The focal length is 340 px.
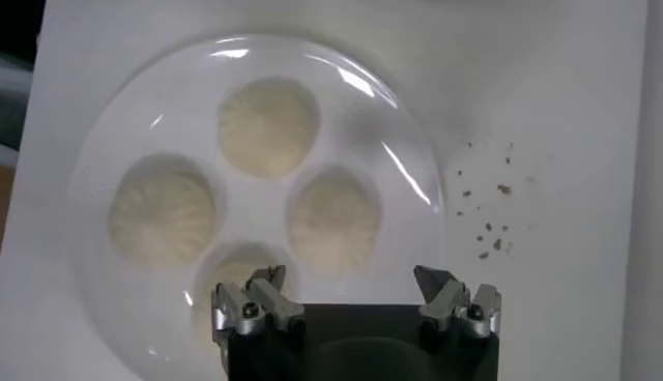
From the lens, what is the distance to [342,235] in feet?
1.05

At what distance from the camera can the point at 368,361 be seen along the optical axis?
128 millimetres

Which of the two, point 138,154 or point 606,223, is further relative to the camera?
point 606,223

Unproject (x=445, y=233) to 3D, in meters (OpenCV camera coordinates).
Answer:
(0.108, 0.038, 0.334)

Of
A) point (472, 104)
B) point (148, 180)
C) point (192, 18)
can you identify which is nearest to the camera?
point (148, 180)

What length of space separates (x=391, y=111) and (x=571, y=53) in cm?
22.1

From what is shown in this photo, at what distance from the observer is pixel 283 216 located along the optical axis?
0.31 meters

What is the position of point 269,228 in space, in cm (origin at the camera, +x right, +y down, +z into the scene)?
(-5.9, 3.1, 31.2)

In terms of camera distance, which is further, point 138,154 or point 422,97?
point 422,97

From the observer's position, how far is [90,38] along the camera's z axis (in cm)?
30.1

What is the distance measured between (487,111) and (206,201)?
28.5 cm

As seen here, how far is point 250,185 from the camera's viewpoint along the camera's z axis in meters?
0.31

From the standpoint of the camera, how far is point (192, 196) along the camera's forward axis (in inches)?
10.79

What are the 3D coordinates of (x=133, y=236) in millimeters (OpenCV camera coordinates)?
(-148, 31, 250)

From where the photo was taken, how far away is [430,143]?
13.39 inches

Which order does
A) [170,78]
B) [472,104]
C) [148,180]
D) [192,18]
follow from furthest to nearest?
1. [472,104]
2. [192,18]
3. [170,78]
4. [148,180]

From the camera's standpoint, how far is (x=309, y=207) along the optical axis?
1.042 ft

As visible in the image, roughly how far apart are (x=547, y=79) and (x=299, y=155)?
274mm

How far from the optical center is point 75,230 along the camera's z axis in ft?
0.90

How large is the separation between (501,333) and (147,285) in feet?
1.11

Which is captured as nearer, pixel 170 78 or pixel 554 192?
pixel 170 78

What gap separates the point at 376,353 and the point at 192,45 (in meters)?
0.31

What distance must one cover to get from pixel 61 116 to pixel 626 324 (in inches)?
23.02
